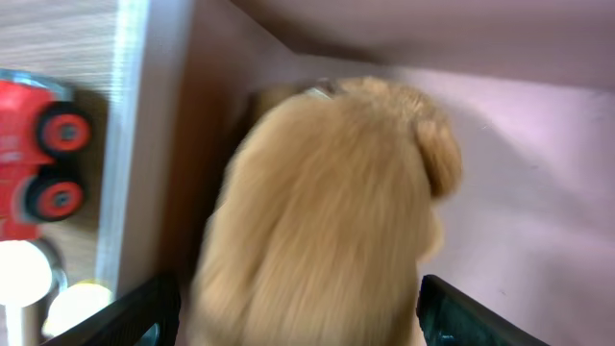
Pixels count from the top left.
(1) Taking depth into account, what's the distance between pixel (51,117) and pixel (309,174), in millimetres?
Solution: 175mm.
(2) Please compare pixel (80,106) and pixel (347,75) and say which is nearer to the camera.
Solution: Pixel (347,75).
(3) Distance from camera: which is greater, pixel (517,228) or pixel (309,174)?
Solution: Pixel (517,228).
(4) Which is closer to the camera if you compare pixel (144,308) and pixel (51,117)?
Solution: Pixel (144,308).
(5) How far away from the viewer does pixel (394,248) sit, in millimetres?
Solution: 77mm.
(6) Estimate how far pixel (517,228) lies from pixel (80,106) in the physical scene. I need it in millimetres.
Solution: 253mm.
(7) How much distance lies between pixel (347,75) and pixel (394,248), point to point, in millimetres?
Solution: 90mm.
